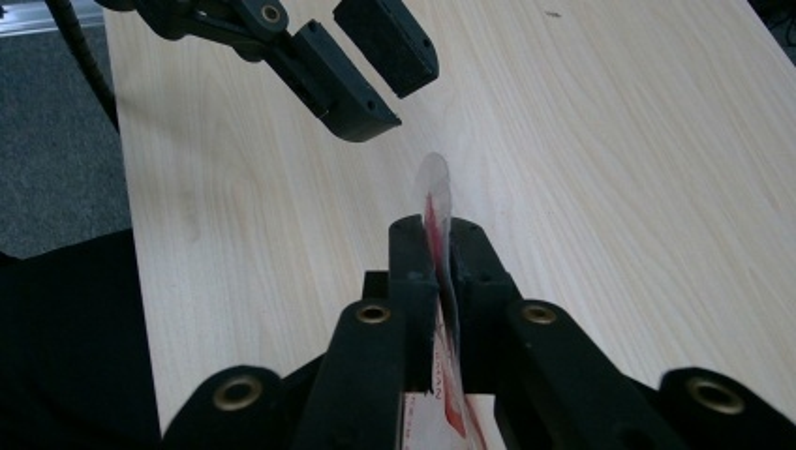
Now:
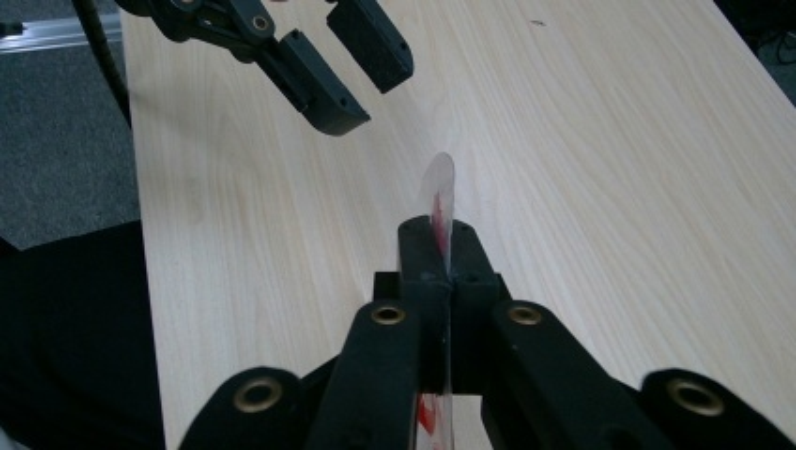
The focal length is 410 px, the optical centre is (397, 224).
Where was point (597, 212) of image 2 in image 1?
[617, 223]
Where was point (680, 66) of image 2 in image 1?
[703, 61]
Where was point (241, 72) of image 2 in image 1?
[236, 74]
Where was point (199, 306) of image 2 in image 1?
[199, 332]
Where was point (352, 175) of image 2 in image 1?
[358, 185]
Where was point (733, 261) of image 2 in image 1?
[758, 273]
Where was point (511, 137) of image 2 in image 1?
[526, 142]
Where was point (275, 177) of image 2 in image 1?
[276, 189]
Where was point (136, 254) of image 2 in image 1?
[130, 267]
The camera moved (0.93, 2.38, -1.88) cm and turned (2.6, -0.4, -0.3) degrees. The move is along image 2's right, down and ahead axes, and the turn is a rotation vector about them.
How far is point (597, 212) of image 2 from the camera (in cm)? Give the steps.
In image 1: (617, 223)
Lens distortion: small
Without the rotation = (617, 223) rotated by (-2.6, 0.4, 0.3) degrees = (621, 243)
Shift in y = 243 - 212 = 31 px
Pixels from centre = 243 - 224 = 19 px
Depth = (focal length * move down - pixels from centre * move ahead) / shift = (410 * 2.38 - 19 * (-1.88)) / 31 = (975.8 - (-35.72)) / 31 = 1011.52 / 31 = 32.6 cm
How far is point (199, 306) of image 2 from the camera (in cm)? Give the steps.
In image 1: (199, 332)
Lens distortion: small
Without the rotation = (199, 332) rotated by (-2.6, 0.4, 0.3) degrees = (199, 351)
Shift in y = 351 - 306 = 45 px
Pixels from centre = 351 - 224 = 127 px
Depth = (focal length * move down - pixels from centre * move ahead) / shift = (410 * 2.38 - 127 * (-1.88)) / 45 = (975.8 - (-238.76)) / 45 = 1214.56 / 45 = 27.0 cm
